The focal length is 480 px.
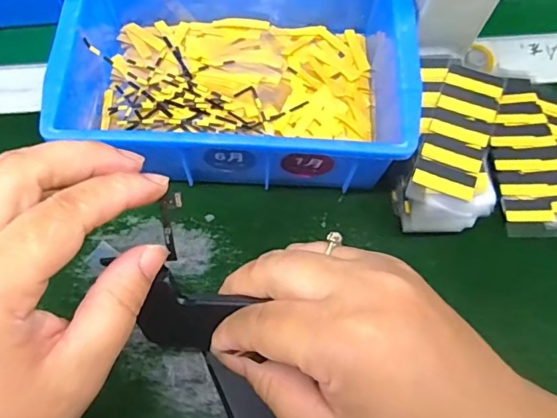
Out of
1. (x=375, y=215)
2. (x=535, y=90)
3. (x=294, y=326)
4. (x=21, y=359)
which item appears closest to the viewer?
(x=21, y=359)

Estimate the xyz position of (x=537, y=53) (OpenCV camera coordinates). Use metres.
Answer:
(0.181, -0.109, 0.352)

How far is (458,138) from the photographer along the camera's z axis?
26.3cm

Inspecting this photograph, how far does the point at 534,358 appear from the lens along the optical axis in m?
0.27

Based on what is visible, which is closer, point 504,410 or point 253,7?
point 504,410

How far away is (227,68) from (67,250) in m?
0.19

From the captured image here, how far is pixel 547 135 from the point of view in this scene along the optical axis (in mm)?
318

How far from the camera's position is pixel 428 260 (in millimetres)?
287

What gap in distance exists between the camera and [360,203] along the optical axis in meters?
0.30

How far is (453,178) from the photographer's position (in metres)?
0.26

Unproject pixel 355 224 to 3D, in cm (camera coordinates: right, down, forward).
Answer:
(4.5, 0.9, 29.3)

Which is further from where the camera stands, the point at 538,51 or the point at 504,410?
the point at 538,51

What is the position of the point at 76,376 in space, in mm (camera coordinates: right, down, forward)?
(-64, 53, 146)

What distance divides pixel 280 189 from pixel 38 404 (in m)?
0.19

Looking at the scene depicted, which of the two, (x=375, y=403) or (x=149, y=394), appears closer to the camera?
(x=375, y=403)

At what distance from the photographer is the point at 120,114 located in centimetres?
28.8

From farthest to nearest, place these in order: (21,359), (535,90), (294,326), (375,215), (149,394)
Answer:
(535,90) > (375,215) > (149,394) > (294,326) > (21,359)

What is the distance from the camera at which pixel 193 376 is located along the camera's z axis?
0.830 ft

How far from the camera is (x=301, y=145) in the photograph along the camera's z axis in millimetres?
241

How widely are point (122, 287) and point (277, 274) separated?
5.7cm

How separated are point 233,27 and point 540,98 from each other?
208 mm

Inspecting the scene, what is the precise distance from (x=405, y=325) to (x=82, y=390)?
105mm

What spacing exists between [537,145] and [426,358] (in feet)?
0.71
